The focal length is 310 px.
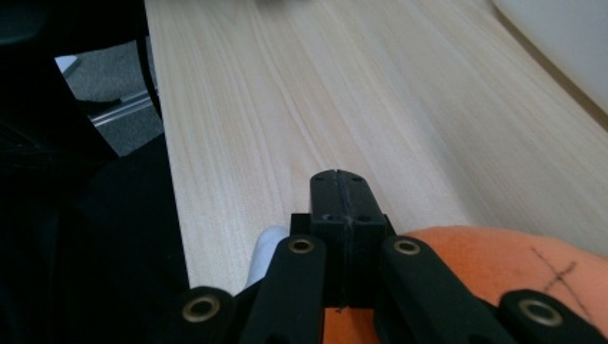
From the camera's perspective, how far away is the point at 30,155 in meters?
0.27

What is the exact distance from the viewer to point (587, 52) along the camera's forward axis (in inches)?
6.45

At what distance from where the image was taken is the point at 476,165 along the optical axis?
15.4cm

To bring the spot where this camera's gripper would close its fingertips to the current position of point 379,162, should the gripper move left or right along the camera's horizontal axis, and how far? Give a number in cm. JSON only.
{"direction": "right", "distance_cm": 3.1}

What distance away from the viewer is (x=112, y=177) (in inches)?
11.44

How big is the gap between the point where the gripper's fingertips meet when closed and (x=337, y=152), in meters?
0.06

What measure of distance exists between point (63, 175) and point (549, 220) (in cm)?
36.8

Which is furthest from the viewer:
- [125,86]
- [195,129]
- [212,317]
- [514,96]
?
[125,86]

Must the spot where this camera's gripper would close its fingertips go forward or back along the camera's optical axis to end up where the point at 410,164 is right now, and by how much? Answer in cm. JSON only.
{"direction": "forward", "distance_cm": 4.9}

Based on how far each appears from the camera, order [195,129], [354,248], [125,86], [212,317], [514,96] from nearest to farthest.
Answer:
1. [212,317]
2. [354,248]
3. [514,96]
4. [195,129]
5. [125,86]

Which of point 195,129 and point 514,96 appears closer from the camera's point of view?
point 514,96

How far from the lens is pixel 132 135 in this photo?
1.05 metres

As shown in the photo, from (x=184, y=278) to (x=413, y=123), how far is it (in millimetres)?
211

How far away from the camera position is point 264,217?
0.536ft

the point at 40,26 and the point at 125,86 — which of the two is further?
the point at 125,86

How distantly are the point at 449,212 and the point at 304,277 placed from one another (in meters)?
0.11

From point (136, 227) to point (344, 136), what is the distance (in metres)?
0.20

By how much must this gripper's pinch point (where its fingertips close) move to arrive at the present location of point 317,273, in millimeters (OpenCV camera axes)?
(-6, 14, -51)

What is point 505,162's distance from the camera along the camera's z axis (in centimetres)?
15.2

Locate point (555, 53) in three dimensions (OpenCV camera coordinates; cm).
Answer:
(13.6, -6.4, 16.7)

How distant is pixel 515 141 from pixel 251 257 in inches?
5.69

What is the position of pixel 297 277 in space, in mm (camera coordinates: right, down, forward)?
(-1, 20, 60)

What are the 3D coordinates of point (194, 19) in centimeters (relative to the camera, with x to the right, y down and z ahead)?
(-8.7, -12.2, 24.8)

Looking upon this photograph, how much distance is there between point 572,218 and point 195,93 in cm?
21.9

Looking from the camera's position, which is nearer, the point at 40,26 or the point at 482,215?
the point at 482,215

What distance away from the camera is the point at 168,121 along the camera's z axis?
20.6cm

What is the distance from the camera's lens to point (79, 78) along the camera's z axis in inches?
48.31
